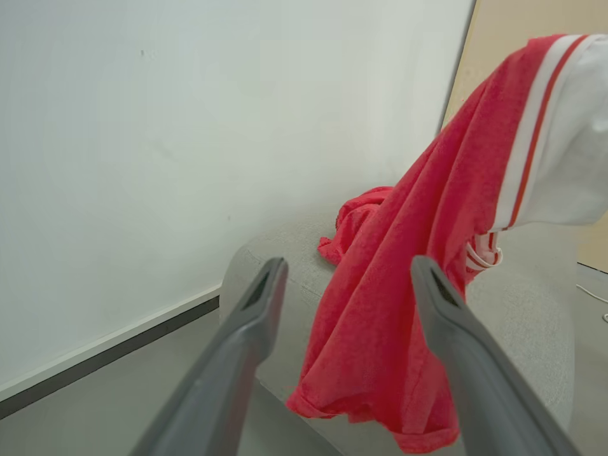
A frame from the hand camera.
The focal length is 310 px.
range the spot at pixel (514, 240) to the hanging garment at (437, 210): 0.501 m
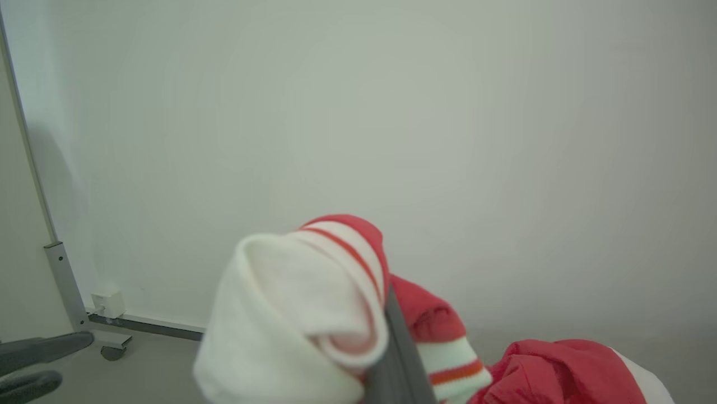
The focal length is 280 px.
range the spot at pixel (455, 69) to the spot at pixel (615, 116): 0.329 m
